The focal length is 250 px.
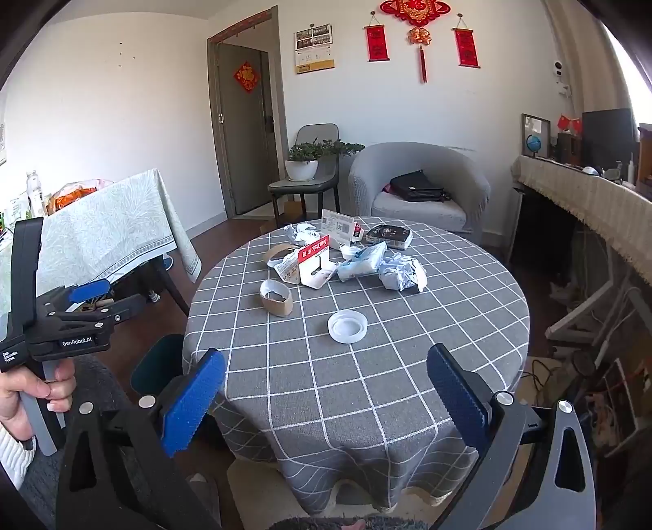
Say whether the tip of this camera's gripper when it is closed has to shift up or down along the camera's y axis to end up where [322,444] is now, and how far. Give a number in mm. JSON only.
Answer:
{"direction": "down", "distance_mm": 89}

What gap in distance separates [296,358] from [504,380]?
20.0 centimetres

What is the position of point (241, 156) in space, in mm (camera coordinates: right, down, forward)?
(-917, -1299, 2426)

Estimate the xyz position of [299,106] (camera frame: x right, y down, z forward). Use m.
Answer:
(-0.203, -1.317, 1.632)

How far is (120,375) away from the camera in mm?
766

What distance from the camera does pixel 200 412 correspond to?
0.080 meters

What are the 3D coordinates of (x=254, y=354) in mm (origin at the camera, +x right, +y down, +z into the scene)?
(-70, 79, 235)

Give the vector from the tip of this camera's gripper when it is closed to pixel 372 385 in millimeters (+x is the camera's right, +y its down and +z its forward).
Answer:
(38, 56, 65)

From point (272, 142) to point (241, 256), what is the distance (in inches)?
112.06

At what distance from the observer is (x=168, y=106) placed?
1.485m

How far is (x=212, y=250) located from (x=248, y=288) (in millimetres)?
1681

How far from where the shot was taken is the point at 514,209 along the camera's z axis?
1.195 meters

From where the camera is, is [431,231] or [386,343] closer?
[386,343]

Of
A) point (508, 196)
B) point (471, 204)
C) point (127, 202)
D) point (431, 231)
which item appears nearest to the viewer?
point (431, 231)

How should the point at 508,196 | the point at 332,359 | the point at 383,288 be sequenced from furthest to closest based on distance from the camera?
the point at 508,196 → the point at 383,288 → the point at 332,359

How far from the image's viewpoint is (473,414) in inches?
2.51

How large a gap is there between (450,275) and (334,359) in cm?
21.5

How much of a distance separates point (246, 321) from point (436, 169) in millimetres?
1492

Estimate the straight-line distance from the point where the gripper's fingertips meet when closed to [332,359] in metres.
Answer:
0.104

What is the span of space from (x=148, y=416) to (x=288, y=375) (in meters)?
0.164

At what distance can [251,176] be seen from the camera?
8.604ft

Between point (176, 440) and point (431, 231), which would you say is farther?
point (431, 231)

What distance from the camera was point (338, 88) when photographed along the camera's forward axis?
1445 millimetres

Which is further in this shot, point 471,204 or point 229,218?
point 229,218

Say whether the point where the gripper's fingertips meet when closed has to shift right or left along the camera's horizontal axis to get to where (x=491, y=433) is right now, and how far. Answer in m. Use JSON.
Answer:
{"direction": "right", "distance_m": 0.051}

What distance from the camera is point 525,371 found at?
670 mm

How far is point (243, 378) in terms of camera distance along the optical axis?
0.208 m
